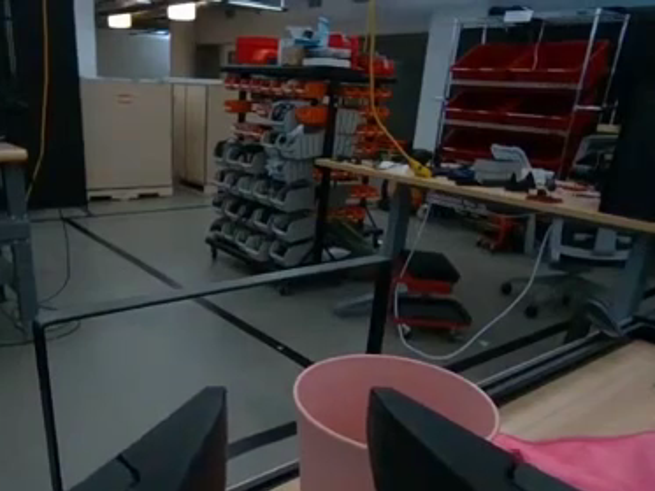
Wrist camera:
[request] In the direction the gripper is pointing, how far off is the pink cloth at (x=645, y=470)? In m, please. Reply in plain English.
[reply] Projected onto the approach axis, the distance from the fingertips to the pink cloth at (x=645, y=470) comes to 0.270 meters.
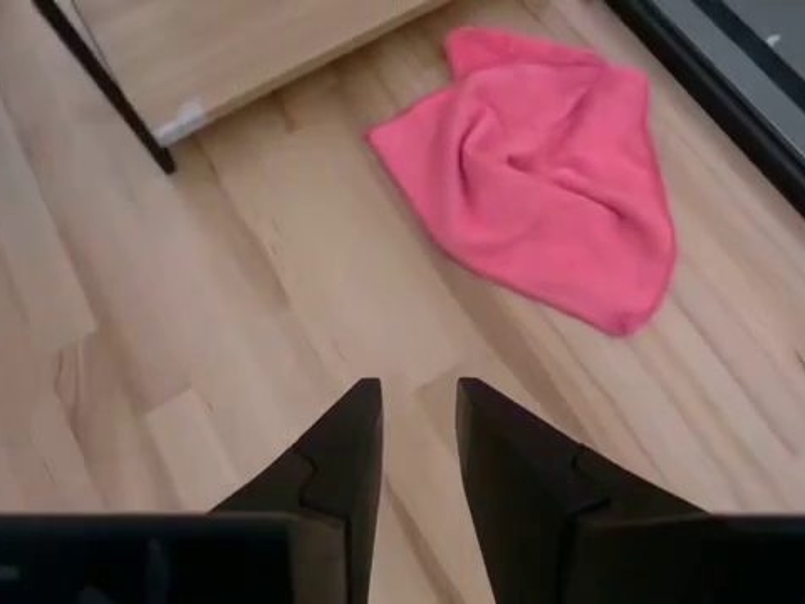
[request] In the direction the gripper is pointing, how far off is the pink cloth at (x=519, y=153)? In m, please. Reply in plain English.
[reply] Projected onto the approach axis, the distance from the fingertips to the pink cloth at (x=519, y=153) comes to 0.352 meters.
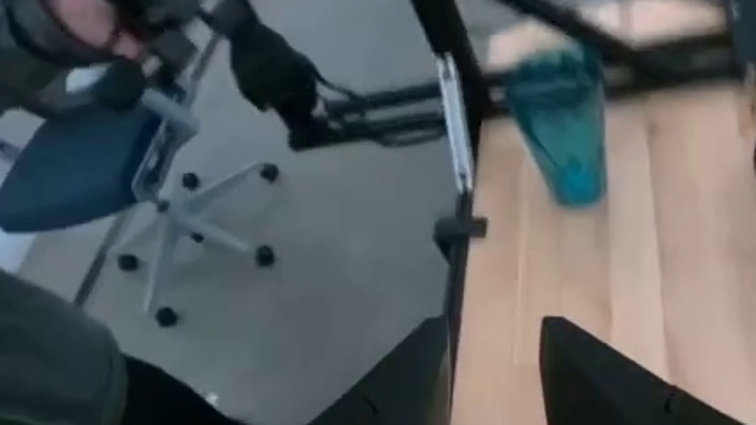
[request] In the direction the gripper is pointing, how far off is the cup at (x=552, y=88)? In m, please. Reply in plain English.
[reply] Projected onto the approach axis, the distance from the fingertips to the cup at (x=552, y=88) comes to 0.420 meters.
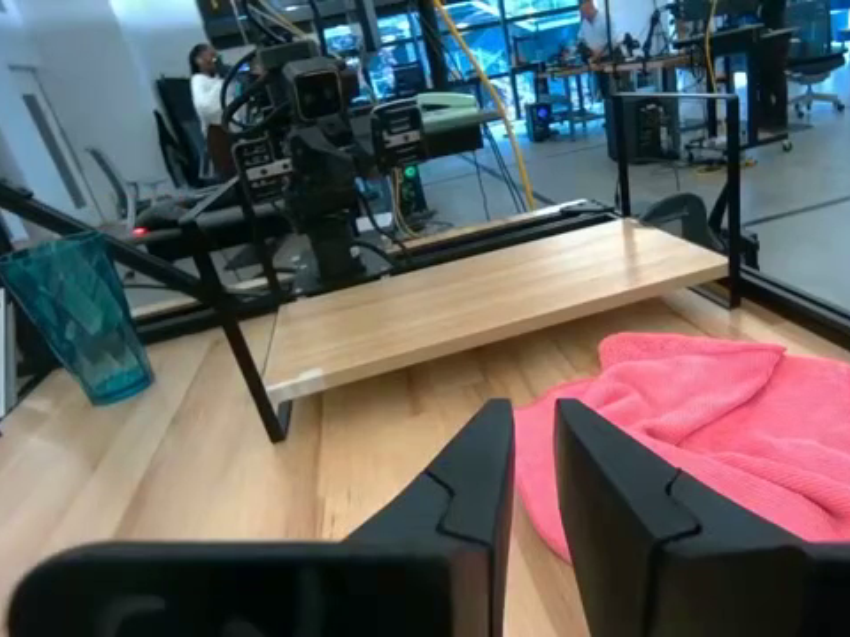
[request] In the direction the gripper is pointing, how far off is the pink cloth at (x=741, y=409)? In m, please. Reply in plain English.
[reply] Projected onto the approach axis, the distance from the fingertips to the pink cloth at (x=741, y=409) comes to 0.225 meters.
